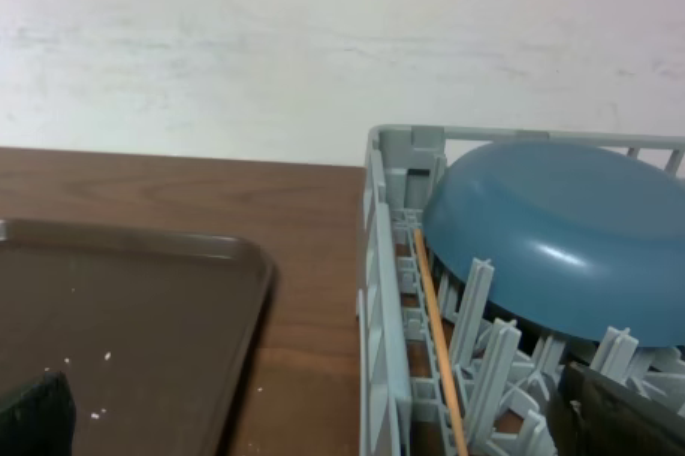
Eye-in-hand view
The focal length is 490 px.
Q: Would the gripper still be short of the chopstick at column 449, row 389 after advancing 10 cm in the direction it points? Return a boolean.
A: True
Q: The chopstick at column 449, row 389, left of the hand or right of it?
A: Confirmed: right.
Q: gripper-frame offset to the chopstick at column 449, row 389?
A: Go 8.4 cm right, 13.1 cm down and 14.9 cm forward.
